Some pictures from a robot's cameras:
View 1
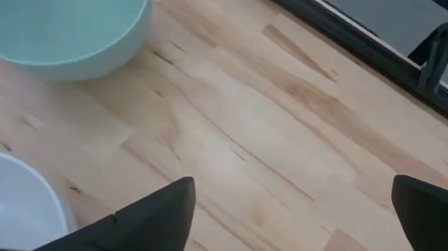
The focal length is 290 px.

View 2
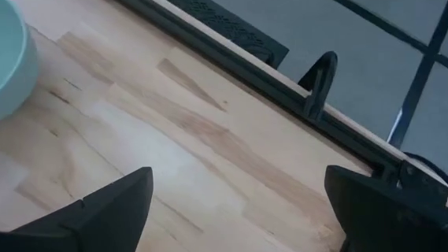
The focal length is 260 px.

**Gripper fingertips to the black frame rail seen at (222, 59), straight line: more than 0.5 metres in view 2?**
no

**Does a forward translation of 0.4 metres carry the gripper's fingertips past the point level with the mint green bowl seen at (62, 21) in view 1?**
yes

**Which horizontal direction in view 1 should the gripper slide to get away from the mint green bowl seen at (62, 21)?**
right

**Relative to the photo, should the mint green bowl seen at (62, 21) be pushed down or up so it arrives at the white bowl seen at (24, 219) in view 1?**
down

